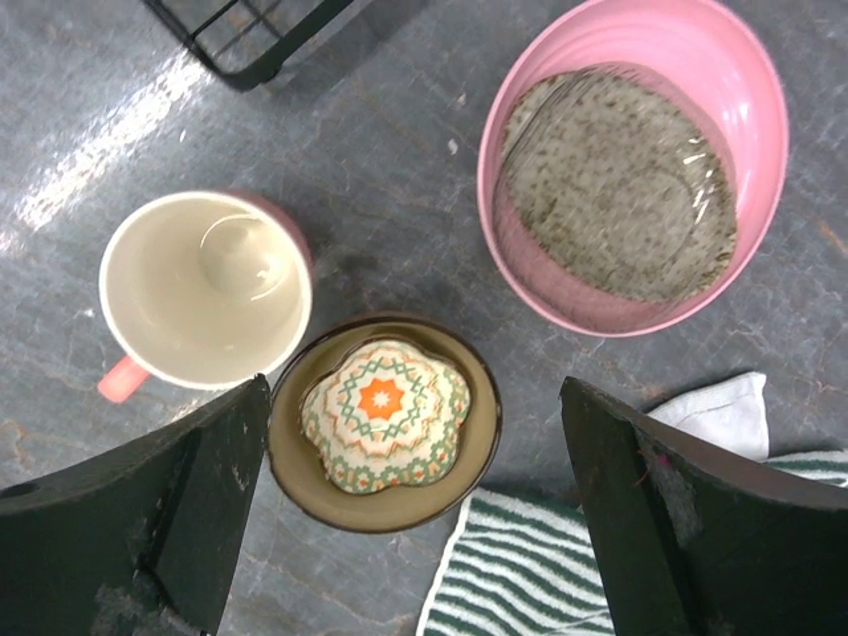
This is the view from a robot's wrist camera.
1. how far do the fingers have to go forward to get to the pink dish near column 690, row 40
Measure in millimeters.
236 mm.
2. Please find the distance between the mug near column 207, row 278 and the gripper's fingertips. Measure in millimeters.
198 mm.
3. Which direction, left or right, aligns the end effector with the pink dish near column 690, row 40?
Right.
